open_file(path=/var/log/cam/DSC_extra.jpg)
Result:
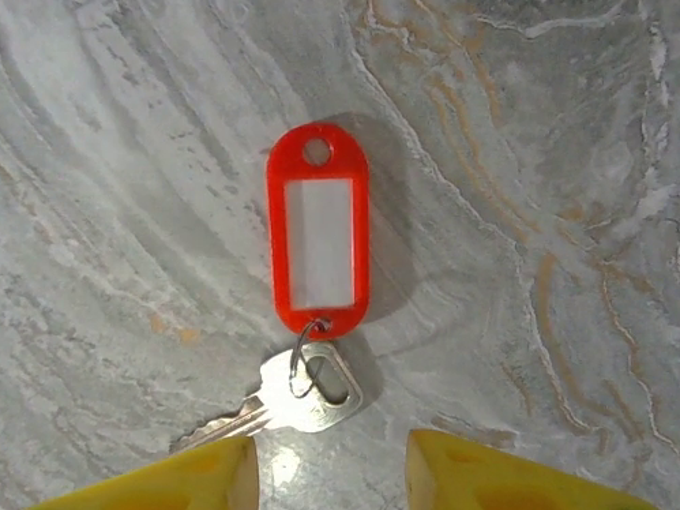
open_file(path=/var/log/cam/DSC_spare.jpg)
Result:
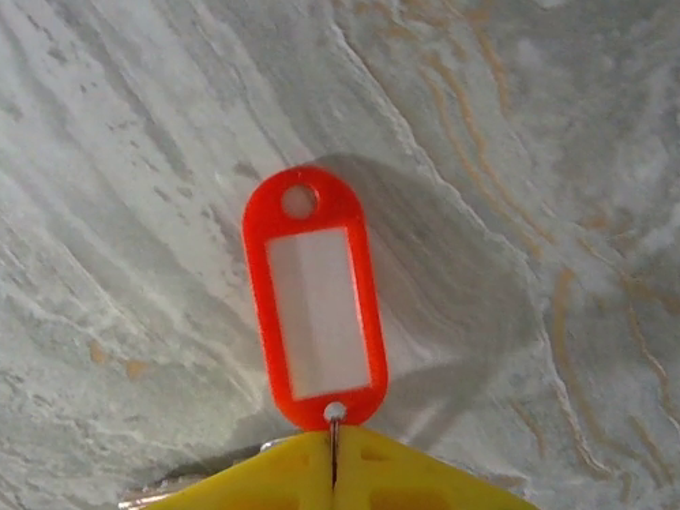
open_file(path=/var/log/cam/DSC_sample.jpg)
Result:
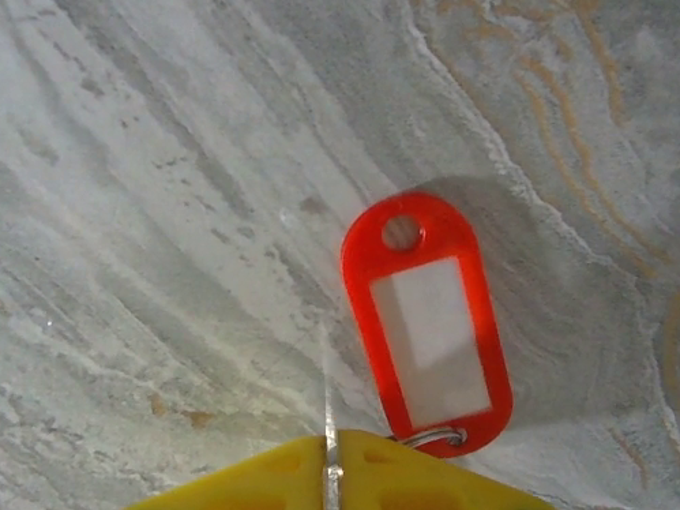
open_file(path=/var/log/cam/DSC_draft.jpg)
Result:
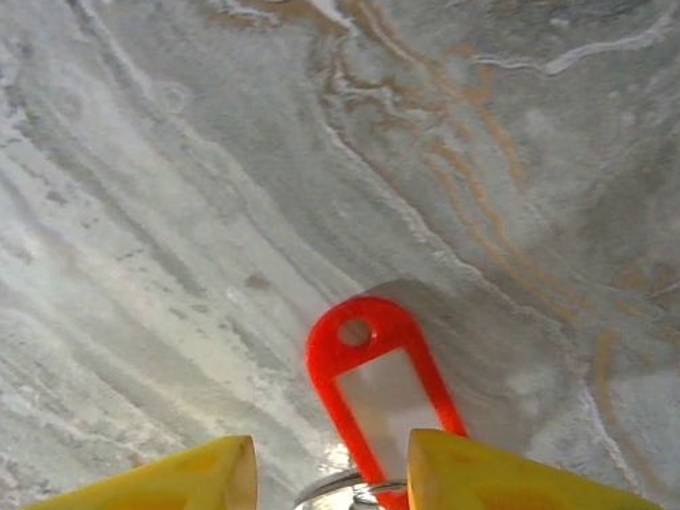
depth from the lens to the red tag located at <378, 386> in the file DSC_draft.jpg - 10 cm
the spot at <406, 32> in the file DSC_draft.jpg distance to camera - 8 cm
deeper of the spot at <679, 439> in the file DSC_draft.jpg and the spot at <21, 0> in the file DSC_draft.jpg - the spot at <679, 439> in the file DSC_draft.jpg
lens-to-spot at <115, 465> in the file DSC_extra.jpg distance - 13 cm
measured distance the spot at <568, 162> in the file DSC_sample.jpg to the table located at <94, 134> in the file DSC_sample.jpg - 7 cm
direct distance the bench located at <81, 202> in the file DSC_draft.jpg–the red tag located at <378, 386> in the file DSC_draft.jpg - 6 cm
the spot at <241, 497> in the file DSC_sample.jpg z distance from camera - 7 cm
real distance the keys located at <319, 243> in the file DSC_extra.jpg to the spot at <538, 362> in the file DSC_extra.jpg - 6 cm
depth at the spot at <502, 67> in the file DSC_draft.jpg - 8 cm
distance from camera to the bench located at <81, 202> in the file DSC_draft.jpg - 9 cm
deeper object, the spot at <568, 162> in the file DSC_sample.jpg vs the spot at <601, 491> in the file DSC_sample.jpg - the spot at <601, 491> in the file DSC_sample.jpg
